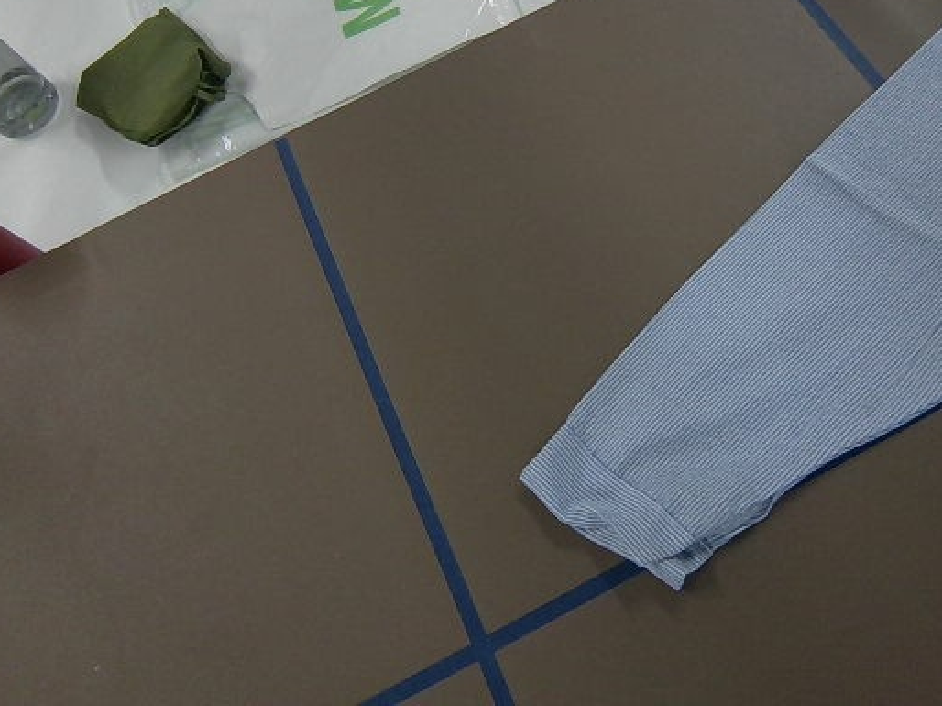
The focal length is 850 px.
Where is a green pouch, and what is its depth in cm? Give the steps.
Pixel: (153, 83)
Endpoints: (106, 123), (204, 42)
Apparent size = sqrt((204 - 106)^2 + (123 - 42)^2) = 127 px
Real size: about 11.3 cm
Distance from the camera = focal length * real size / apparent size = 850 * 11.3 / 127 = 75.6 cm
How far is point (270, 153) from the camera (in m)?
0.650
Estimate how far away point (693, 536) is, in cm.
48.1
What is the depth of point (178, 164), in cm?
77.9
